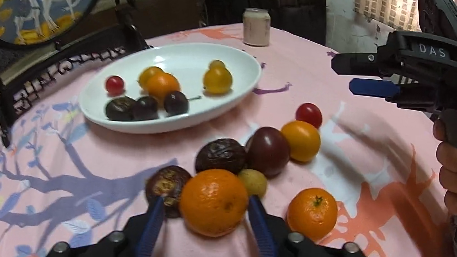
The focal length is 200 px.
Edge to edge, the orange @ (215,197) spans 4.2 cm.
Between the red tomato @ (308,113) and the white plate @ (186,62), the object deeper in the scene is the white plate.
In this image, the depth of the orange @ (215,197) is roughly 11.2 cm.
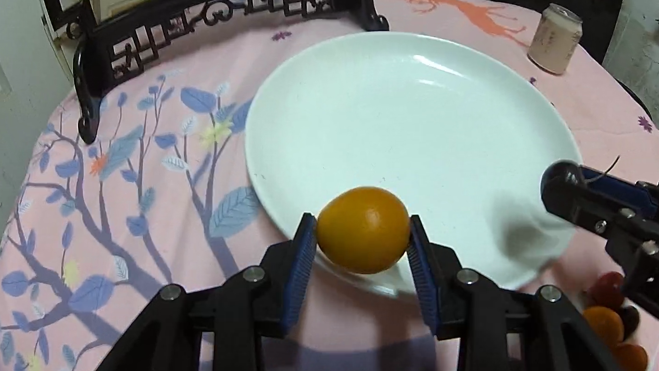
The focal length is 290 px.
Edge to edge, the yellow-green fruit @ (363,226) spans 3.7 cm.
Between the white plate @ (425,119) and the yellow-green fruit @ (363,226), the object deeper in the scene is the white plate.
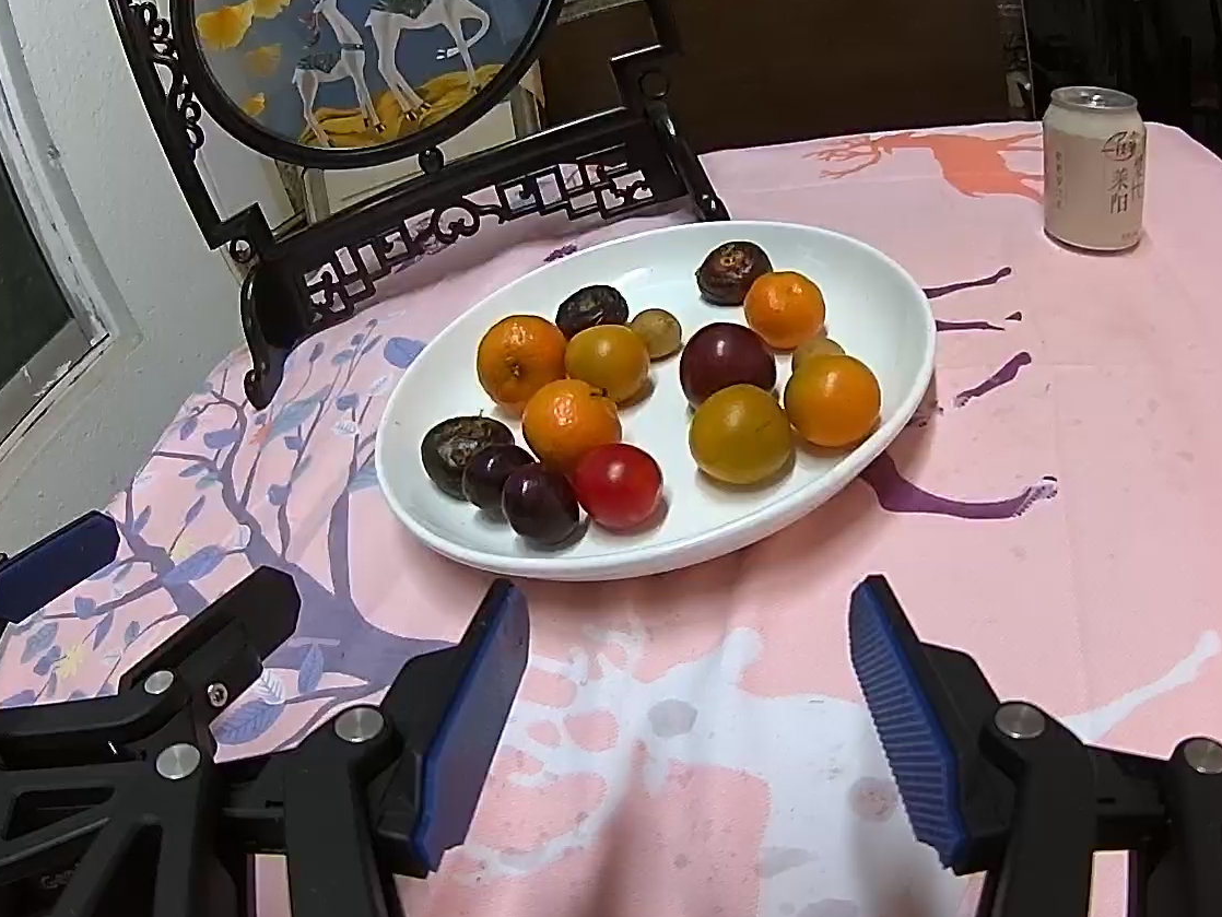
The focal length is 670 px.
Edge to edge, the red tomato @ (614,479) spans 3.2 cm.
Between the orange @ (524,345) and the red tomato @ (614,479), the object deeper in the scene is the orange.
